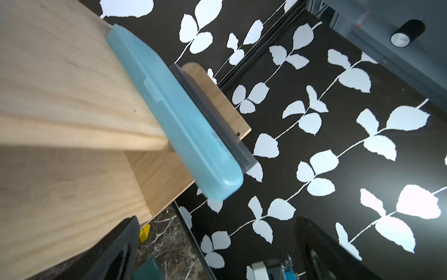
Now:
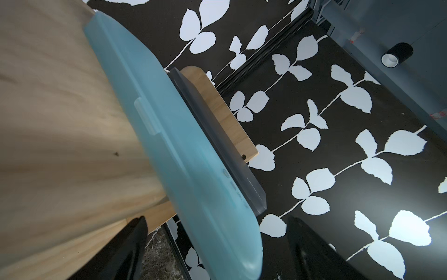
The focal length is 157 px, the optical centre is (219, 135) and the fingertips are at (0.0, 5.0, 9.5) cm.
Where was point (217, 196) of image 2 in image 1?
[205, 144]
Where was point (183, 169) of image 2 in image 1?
[179, 123]
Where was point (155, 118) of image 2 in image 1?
[158, 91]
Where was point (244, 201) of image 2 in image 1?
[230, 155]
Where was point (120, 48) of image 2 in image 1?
[133, 48]
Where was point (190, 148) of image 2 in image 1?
[185, 114]
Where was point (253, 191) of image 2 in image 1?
[241, 153]
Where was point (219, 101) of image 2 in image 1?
[215, 90]
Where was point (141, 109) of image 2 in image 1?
[148, 86]
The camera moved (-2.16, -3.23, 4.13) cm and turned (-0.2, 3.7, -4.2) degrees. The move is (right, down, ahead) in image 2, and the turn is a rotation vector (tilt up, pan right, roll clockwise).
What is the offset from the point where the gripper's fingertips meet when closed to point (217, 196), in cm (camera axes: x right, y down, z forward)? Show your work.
Same point in image 1: (205, 144)
Lens distortion: small
Corrected for the turn = (205, 144) rotated by (0.2, -3.7, 4.2) degrees = (194, 142)
Disparity in y = 142 - 196 = -54 px
Pixels from centre = 142 - 135 = 7 px
Depth = (focal length * move down - pixels from centre * move ahead) / disparity = (157 * (-3.23) - 7 * 4.13) / (-54) = (-507.11 - 28.91) / (-54) = -536.02 / (-54) = 9.9 cm
Right of the camera ~ -0.1 cm
Down from the camera ~ 3.6 cm
Offset = (right, down, depth) - fingertips = (-0.1, 3.6, 9.9) - (0.0, 5.0, 9.5) = (-0.1, -1.4, 0.4) cm
Would closing now pinch that exact spot? maybe
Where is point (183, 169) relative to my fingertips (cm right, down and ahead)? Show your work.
Same point in image 1: (179, 123)
Lens distortion: small
Corrected for the turn = (179, 123) rotated by (0.2, -3.7, 4.2) degrees = (169, 119)
Disparity in y = 119 - 169 = -50 px
Pixels from centre = 119 - 135 = -16 px
Depth = (focal length * move down - pixels from centre * move ahead) / disparity = (157 * (-3.23) - (-16) * 4.13) / (-50) = (-507.11 - (-66.08)) / (-50) = -441.03 / (-50) = 8.8 cm
Right of the camera = (x - centre x) * depth / focal length = (183 - 219) * 8.8 / 157 = -2.0 cm
Down from the camera = (y - centre y) * depth / focal length = (169 - 135) * 8.8 / 157 = 1.9 cm
Offset = (right, down, depth) - fingertips = (-2.0, 1.9, 8.8) - (0.0, 5.0, 9.5) = (-2.0, -3.1, -0.7) cm
Would closing now pinch that exact spot? no
